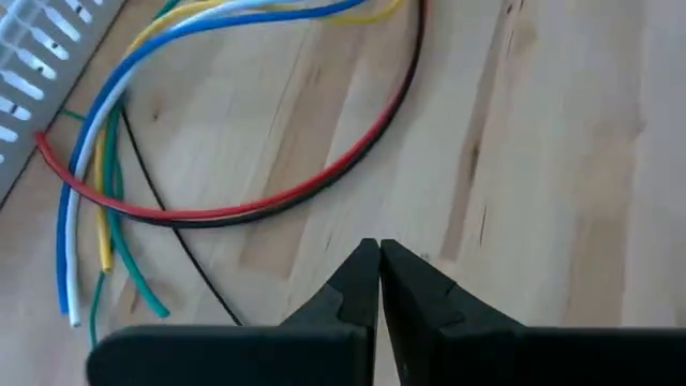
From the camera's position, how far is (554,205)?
20.5 cm

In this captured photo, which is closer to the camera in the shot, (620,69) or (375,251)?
(375,251)

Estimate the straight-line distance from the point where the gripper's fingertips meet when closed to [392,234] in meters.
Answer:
0.09

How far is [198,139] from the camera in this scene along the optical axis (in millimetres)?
214

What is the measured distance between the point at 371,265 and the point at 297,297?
0.12 meters

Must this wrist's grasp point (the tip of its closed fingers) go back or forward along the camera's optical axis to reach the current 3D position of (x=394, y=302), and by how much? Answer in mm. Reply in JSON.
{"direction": "back", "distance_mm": 25}

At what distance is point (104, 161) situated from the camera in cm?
20.8

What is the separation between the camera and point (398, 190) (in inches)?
8.15

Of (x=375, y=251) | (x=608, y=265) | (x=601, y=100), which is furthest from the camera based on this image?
(x=601, y=100)

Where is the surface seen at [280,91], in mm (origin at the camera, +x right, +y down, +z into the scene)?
(-42, -67, 222)

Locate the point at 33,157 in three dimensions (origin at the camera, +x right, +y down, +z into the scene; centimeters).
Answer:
(-19.2, -2.4, 21.1)

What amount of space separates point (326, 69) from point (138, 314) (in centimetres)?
18.3

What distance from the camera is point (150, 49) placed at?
0.22 meters

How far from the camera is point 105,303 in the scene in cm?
19.0

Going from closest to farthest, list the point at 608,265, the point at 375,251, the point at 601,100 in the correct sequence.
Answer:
the point at 375,251, the point at 608,265, the point at 601,100

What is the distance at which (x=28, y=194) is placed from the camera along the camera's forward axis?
0.20 metres

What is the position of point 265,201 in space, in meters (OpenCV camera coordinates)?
(-0.046, 0.003, 0.200)

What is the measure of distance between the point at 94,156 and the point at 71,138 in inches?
0.78

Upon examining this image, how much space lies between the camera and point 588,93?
0.22m

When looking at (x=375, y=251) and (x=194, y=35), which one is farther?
(x=194, y=35)

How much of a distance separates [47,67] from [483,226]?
0.28 m

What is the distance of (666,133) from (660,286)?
9.6 centimetres

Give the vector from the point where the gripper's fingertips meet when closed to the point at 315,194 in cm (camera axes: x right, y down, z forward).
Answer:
(-2.8, -2.0, 9.6)

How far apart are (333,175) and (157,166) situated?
0.11 metres

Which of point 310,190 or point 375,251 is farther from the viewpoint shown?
point 310,190

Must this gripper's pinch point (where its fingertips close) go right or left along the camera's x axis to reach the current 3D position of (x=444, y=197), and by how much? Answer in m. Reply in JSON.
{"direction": "right", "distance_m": 0.048}

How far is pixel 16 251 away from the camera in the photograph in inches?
7.75
